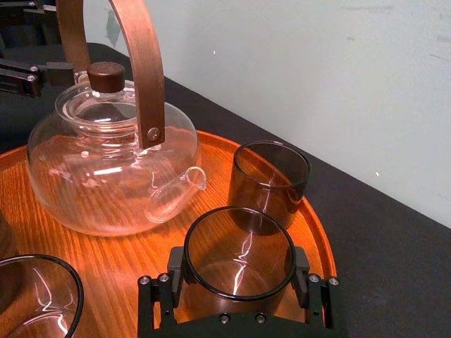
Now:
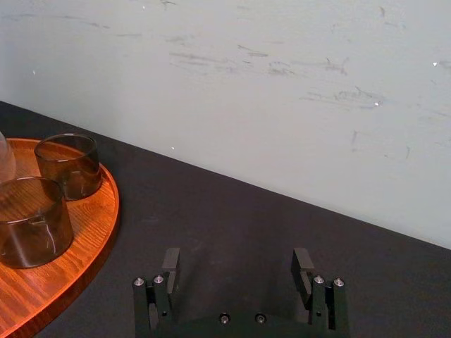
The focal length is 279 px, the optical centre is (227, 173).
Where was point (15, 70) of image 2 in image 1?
[195, 48]
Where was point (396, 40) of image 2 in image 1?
out of view
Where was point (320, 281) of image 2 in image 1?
on the gripper
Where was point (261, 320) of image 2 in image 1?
on the gripper
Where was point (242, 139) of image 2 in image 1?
out of view
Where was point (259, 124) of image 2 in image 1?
out of view
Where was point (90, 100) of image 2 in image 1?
[274, 91]
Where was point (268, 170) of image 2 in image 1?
out of view
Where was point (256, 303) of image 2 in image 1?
out of view
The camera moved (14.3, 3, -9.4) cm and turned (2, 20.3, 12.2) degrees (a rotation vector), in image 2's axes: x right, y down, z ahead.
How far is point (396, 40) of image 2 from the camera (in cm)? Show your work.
Match in image 1: out of view, so can't triangulate
Depth ≈ 29.3 cm
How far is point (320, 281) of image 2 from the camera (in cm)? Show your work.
Match in image 1: it moves with the camera, so can't triangulate
Depth ≈ 15.1 cm
